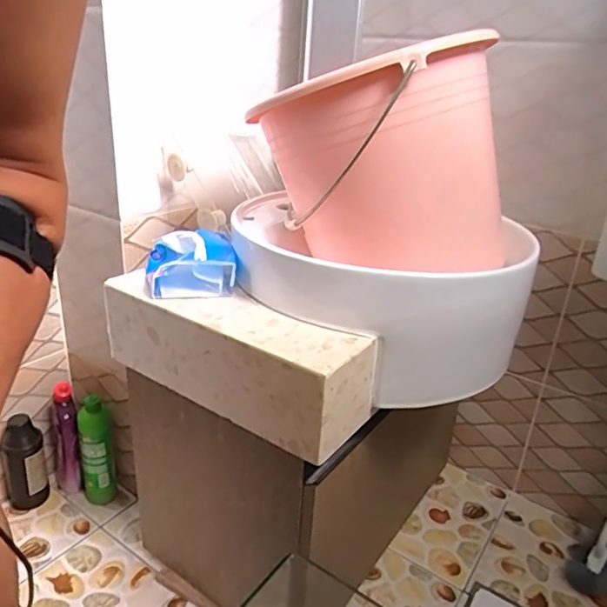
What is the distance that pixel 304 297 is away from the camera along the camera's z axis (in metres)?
0.691

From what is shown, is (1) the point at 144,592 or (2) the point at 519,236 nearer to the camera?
(2) the point at 519,236

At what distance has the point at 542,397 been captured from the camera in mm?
1060

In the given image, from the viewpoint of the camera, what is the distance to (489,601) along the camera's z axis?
93.2cm

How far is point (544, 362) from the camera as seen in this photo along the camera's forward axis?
103.1 centimetres

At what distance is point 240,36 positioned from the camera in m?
0.984

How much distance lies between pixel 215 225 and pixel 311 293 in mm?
249

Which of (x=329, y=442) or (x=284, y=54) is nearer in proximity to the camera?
(x=329, y=442)

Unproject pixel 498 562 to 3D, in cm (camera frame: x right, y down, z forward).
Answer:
(36.1, 47.9, 99.2)

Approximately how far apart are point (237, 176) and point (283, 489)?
1.795 ft

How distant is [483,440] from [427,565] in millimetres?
302

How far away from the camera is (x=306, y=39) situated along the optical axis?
98.8 centimetres

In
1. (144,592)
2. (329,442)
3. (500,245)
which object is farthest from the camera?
(144,592)

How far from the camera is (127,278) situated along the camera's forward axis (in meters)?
0.890

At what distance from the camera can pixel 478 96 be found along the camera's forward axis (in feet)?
2.178

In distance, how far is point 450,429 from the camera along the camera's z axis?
1195mm

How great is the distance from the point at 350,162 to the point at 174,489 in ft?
1.840

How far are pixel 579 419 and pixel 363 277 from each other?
0.667 meters

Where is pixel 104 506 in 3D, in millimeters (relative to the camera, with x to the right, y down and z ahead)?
(-391, 399, 1054)

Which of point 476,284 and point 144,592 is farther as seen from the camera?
point 144,592

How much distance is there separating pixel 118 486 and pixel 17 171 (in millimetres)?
942

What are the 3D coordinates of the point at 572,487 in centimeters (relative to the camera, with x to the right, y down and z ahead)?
(54.1, 36.9, 107.7)

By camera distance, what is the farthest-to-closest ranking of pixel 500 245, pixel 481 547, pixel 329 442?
1. pixel 481 547
2. pixel 500 245
3. pixel 329 442
